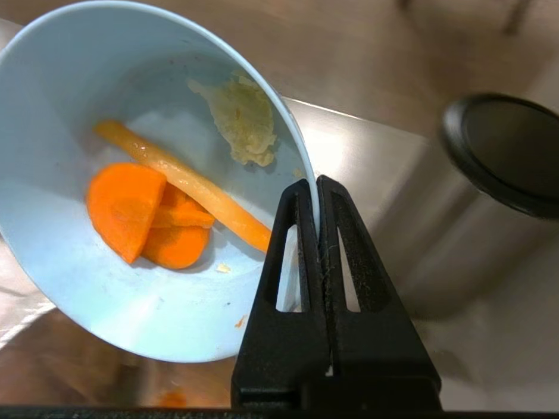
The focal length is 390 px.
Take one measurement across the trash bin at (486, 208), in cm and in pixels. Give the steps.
True span ≈ 18.4 cm
Edges: (434, 139), (524, 258)
Span in the image = √((524 - 434)² + (258 - 139)²) = 149 px
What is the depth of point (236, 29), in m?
1.156
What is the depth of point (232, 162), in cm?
16.6
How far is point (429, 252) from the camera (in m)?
0.526
